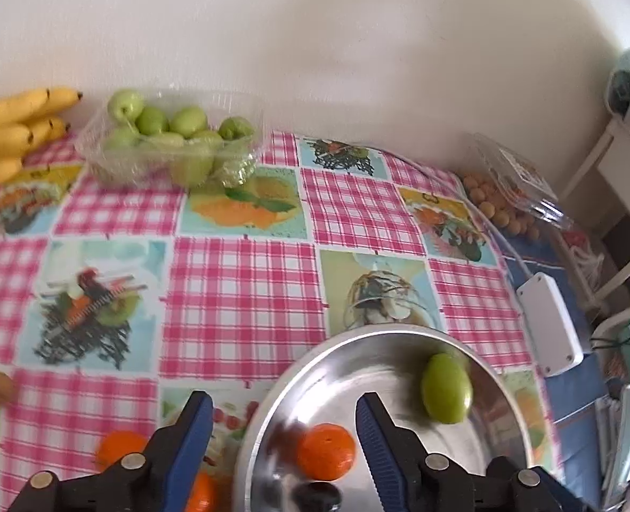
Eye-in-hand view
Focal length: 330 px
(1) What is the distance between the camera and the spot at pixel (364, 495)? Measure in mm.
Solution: 175 mm.
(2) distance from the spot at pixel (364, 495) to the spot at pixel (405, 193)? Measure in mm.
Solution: Approximately 339 mm.
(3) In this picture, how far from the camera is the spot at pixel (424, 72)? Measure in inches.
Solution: 14.9 in or so.
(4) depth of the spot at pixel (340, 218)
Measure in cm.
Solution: The spot at pixel (340, 218) sits about 32.7 cm away.
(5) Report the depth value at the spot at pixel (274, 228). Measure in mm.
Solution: Close to 295 mm.
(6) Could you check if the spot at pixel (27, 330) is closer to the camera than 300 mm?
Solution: yes
